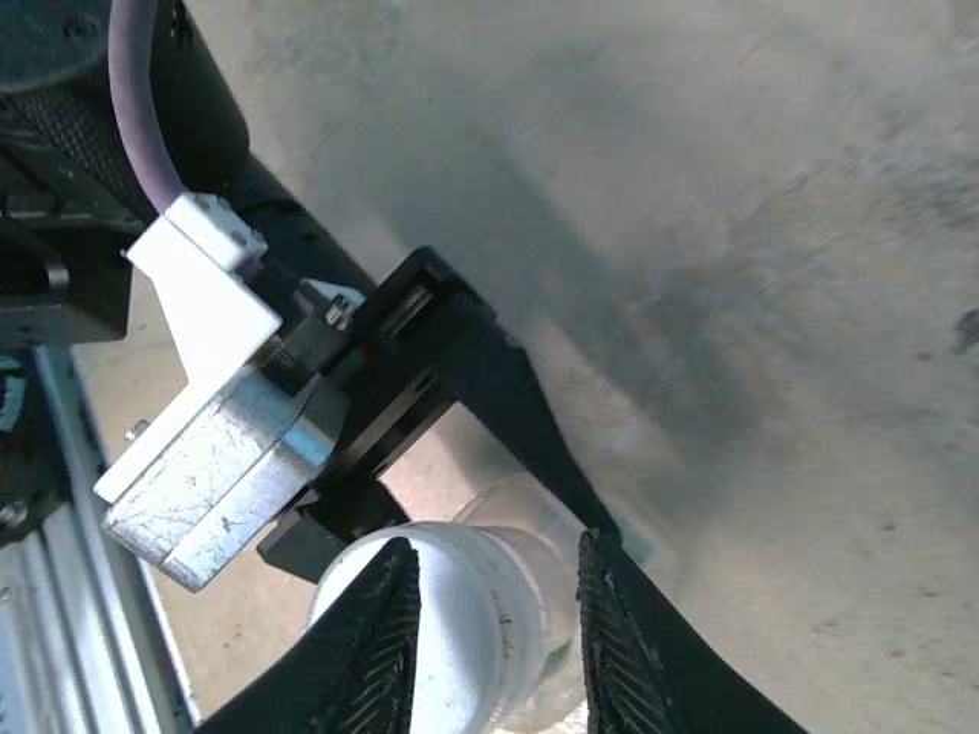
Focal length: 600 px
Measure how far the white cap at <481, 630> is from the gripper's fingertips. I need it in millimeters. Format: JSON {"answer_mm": 11}
